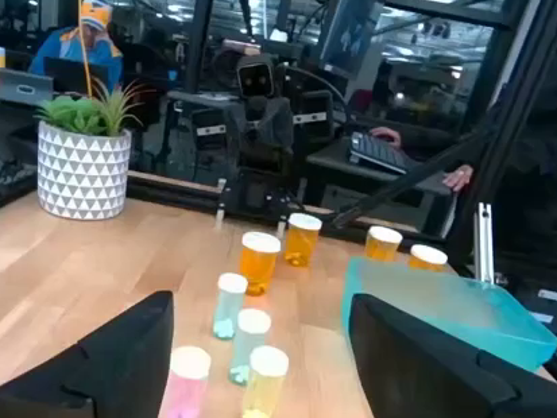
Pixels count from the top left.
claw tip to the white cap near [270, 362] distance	21.4 cm
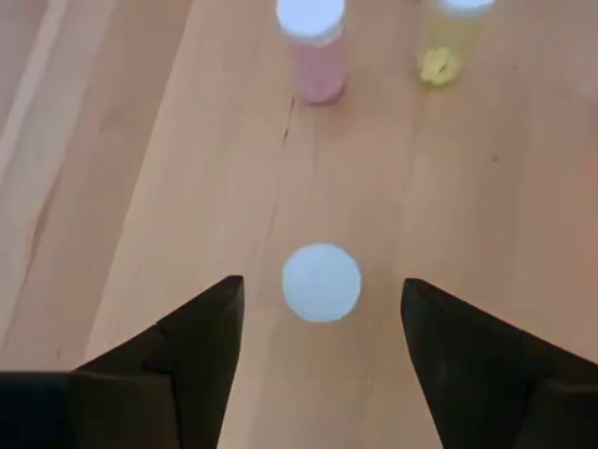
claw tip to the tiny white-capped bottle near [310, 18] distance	11.0 cm
